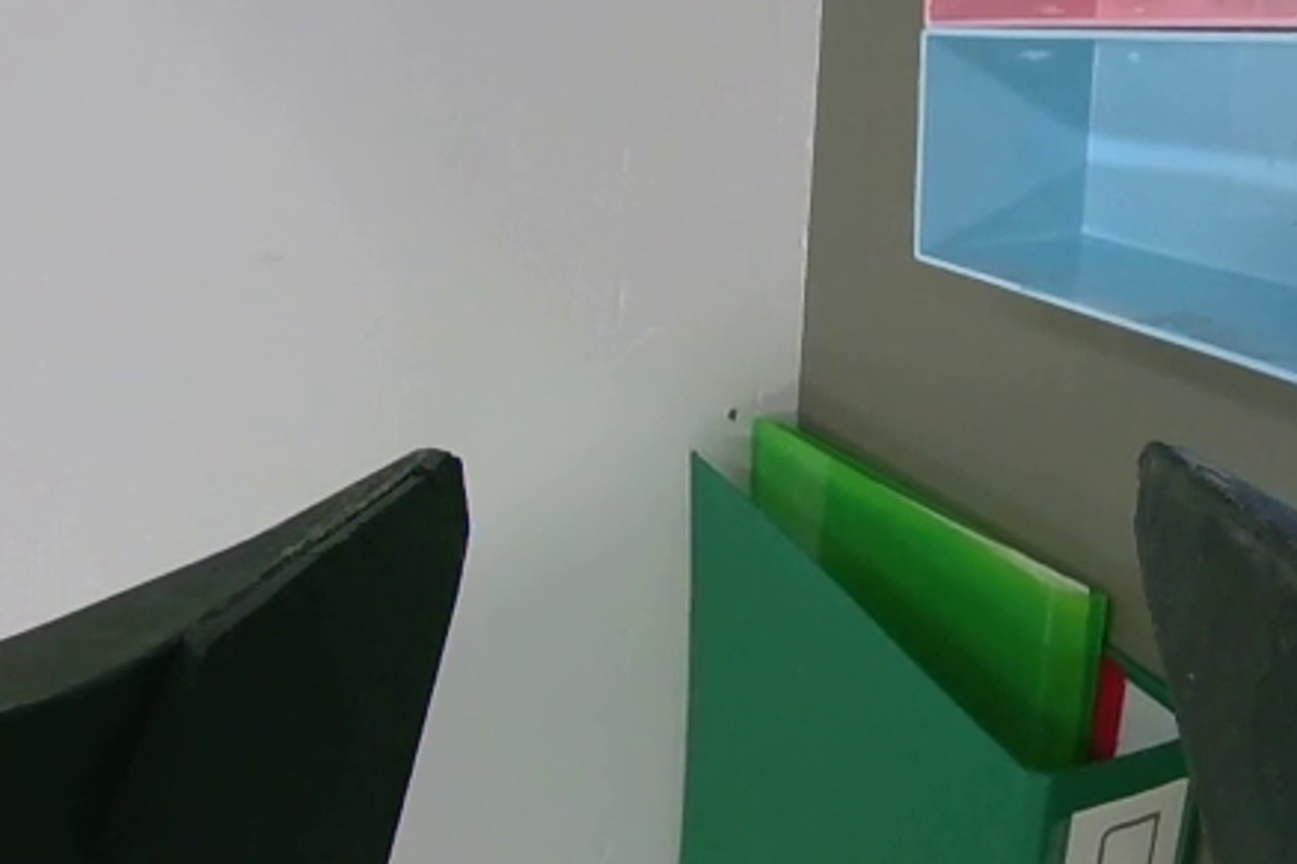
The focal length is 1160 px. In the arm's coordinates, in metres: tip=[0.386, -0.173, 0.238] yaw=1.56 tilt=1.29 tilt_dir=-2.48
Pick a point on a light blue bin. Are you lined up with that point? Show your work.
Light blue bin: pixel (1224, 194)
Where the gripper would land if lowered straight down: right of the picture
Gap right in the picture ≈ -0.134 m
Gap up in the picture ≈ 0.056 m
Picture right, in the arm's axes = (cos(yaw), sin(yaw)) = (cos(1.56), sin(1.56)) = (0.011, 1.000)
Picture up, in the arm's axes = (-sin(yaw), cos(yaw)) = (-1.000, 0.011)
Move = gap right × picture right + gap up × picture up = -0.134 × (0.011, 1.000) + 0.056 × (-1.000, 0.011) = (-0.057, -0.133) m
Goal = tip + move = (0.386, -0.173) + (-0.057, -0.133) = (0.329, -0.306) m
Length of the move = √((-0.057)² + (-0.133)²) = 0.145 m
Lined up (within 0.02 m)? 0.145 ≥ 0.02, so no
